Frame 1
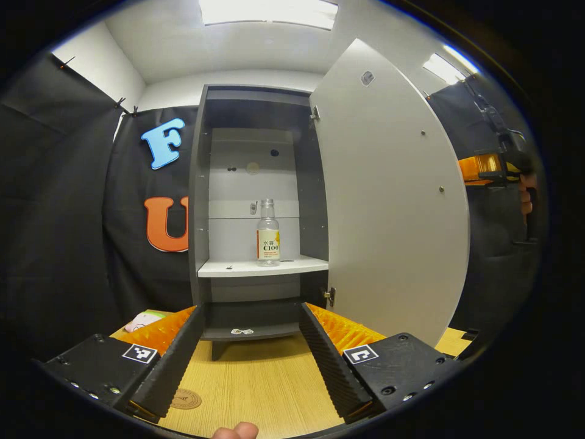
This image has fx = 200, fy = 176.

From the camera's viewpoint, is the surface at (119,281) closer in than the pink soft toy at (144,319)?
No
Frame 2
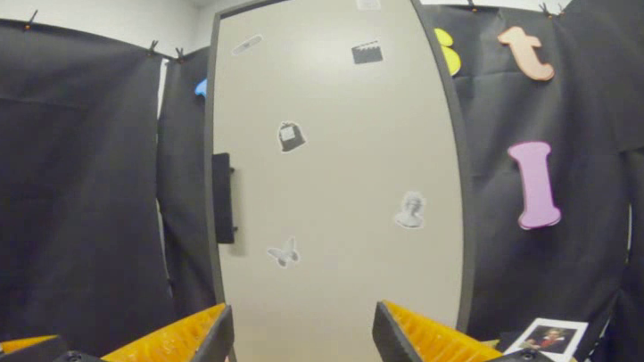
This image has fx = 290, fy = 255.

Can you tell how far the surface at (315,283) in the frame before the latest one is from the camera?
Approximately 23.7 in
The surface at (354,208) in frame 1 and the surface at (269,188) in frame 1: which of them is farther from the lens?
The surface at (269,188) in frame 1
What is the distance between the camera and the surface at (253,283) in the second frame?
Approximately 14.5 in
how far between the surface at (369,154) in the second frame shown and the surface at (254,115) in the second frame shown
Approximately 6.8 in
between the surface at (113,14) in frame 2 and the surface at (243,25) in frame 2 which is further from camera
The surface at (113,14) in frame 2
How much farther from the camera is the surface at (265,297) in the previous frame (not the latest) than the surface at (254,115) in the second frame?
12.6 in
